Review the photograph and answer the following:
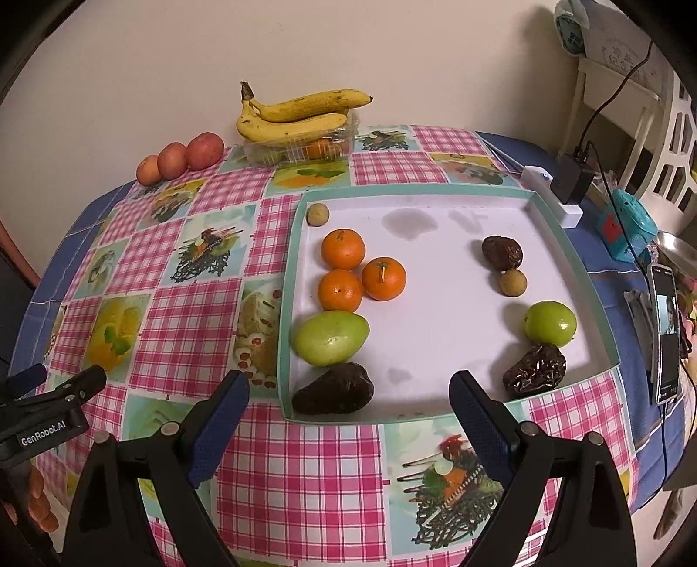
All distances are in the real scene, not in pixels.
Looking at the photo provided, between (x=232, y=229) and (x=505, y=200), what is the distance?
34.7 cm

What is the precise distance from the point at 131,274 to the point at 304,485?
1.148 feet

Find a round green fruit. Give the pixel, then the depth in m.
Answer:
(549,324), 0.167 m

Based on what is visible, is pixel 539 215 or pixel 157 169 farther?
pixel 157 169

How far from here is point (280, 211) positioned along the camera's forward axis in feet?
1.014

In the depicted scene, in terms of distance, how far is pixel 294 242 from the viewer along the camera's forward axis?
0.244 metres

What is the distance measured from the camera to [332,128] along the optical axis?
34.1 cm

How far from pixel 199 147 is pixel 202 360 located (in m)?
0.412

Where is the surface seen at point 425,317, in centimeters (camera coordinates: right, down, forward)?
(6.6, 1.5, 21.6)

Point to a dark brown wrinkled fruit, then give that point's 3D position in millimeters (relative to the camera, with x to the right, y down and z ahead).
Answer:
(501,253), at (144, -43, 217)

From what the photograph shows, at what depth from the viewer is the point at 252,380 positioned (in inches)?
7.91

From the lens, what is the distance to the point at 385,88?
39.2 cm

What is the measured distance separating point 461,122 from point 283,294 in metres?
0.523

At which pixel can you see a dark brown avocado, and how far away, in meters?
[334,390], 0.165 meters

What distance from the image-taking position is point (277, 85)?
380 mm

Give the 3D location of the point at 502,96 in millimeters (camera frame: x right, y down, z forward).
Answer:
(326, -427, 368)

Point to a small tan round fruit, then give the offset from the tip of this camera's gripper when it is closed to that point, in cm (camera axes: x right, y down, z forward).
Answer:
(317, 214), offset (-3.2, -12.6, 14.2)

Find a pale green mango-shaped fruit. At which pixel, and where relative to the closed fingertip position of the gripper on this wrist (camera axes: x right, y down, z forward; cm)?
(329,337), offset (-1.3, -1.1, 5.1)

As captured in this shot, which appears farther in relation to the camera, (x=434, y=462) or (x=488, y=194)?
(x=488, y=194)

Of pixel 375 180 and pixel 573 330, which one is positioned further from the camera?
pixel 375 180

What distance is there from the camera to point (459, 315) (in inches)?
8.44

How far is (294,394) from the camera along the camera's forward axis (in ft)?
0.597

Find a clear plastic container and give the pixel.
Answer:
(301, 145)
